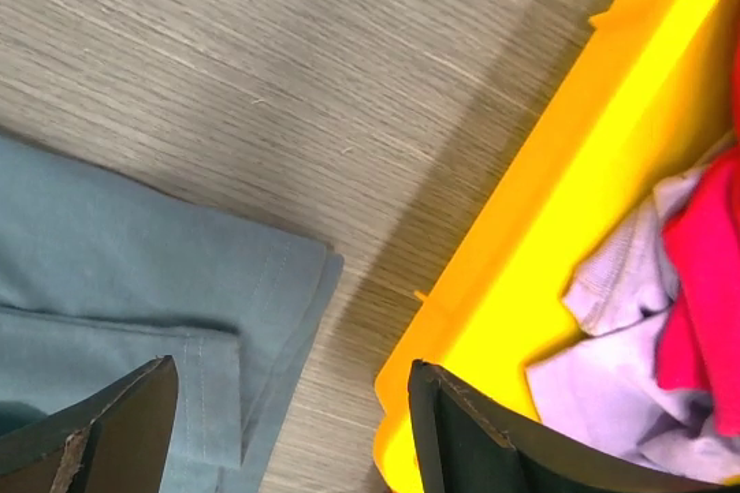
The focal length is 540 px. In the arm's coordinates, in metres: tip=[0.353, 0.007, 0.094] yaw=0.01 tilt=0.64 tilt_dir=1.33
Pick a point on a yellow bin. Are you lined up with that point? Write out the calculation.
Yellow bin: pixel (638, 109)
Where the gripper would land if lowered straight down: (263, 308)
Offset right in the picture ~ 0.109 m
Offset up in the picture ~ 0.075 m
Picture right, in the arm's axes = (cos(yaw), sin(yaw)) = (cos(0.01), sin(0.01)) = (1.000, 0.010)
Picture up, in the arm's axes = (-sin(yaw), cos(yaw)) = (-0.010, 1.000)
Move = offset right * picture right + offset up * picture up = 0.109 * (1.000, 0.010) + 0.075 * (-0.010, 1.000) = (0.108, 0.076) m
Goal = tip + move = (0.353, 0.007) + (0.108, 0.076) = (0.461, 0.083) m
Distance to move = sqrt(0.108**2 + 0.076**2) = 0.132 m
Lined up (within 0.02 m)? 0.132 >= 0.02, so no
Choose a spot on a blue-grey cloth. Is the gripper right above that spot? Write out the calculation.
Blue-grey cloth: pixel (30, 273)
Where the gripper would land if lowered straight down: (263, 308)
Offset right in the picture ~ -0.089 m
Offset up in the picture ~ 0.016 m
Picture right, in the arm's axes = (cos(yaw), sin(yaw)) = (cos(0.01), sin(0.01)) = (1.000, 0.010)
Picture up, in the arm's axes = (-sin(yaw), cos(yaw)) = (-0.010, 1.000)
Move = offset right * picture right + offset up * picture up = -0.089 * (1.000, 0.010) + 0.016 * (-0.010, 1.000) = (-0.089, 0.015) m
Goal = tip + move = (0.353, 0.007) + (-0.089, 0.015) = (0.264, 0.022) m
Distance to move = sqrt((-0.089)**2 + 0.015**2) = 0.090 m
Lined up (within 0.02 m)? 0.090 >= 0.02, so no
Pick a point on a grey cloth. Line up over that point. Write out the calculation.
Grey cloth: pixel (598, 393)
Where the gripper would land if lowered straight down: (263, 308)
Offset right in the picture ~ 0.164 m
Offset up in the picture ~ -0.048 m
Picture right, in the arm's axes = (cos(yaw), sin(yaw)) = (cos(0.01), sin(0.01)) = (1.000, 0.010)
Picture up, in the arm's axes = (-sin(yaw), cos(yaw)) = (-0.010, 1.000)
Move = offset right * picture right + offset up * picture up = 0.164 * (1.000, 0.010) + (-0.048) * (-0.010, 1.000) = (0.164, -0.046) m
Goal = tip + move = (0.353, 0.007) + (0.164, -0.046) = (0.517, -0.039) m
Distance to move = sqrt(0.164**2 + (-0.046)**2) = 0.170 m
Lined up already (within 0.02 m)? 0.170 >= 0.02, so no
